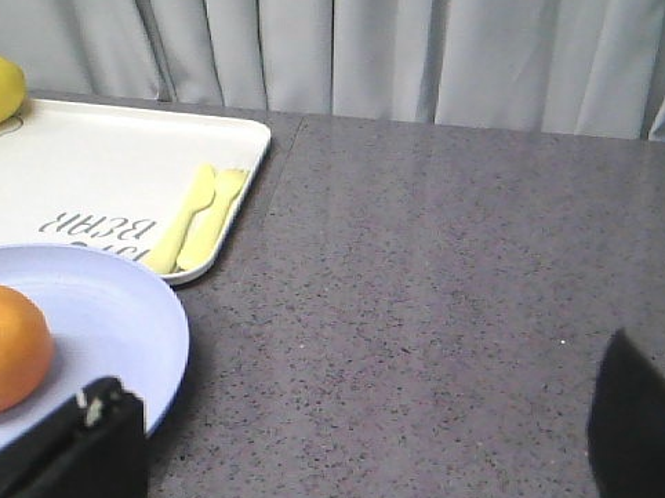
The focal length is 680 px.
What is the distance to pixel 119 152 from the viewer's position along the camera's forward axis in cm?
64.4

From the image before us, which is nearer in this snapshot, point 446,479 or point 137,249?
point 446,479

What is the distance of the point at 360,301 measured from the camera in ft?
1.576

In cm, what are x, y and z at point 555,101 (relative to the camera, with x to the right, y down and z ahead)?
(23.3, -15.4, 70.3)

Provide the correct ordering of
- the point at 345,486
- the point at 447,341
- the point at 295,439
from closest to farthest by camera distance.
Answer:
the point at 345,486 < the point at 295,439 < the point at 447,341

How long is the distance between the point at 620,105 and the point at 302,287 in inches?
16.35

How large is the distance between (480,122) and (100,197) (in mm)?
396

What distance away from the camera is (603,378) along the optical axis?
109 mm

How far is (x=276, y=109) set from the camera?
74.4 centimetres

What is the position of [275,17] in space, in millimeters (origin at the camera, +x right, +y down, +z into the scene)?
(-58, -234, 683)

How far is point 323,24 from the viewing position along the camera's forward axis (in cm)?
68.1

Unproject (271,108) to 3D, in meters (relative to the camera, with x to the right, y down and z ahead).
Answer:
(-0.067, -0.155, 0.744)

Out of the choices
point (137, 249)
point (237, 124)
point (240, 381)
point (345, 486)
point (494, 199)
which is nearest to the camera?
point (345, 486)

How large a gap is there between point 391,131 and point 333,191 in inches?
5.47

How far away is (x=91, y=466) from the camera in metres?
0.099

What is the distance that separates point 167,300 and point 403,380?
155 millimetres

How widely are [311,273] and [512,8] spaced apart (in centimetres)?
34.5

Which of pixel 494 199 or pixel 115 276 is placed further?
pixel 494 199

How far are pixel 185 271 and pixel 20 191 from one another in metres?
0.192

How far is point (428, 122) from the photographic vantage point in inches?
28.80

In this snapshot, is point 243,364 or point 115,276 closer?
point 243,364

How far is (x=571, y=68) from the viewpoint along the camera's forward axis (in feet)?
2.230

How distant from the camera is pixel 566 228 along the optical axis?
0.569 metres
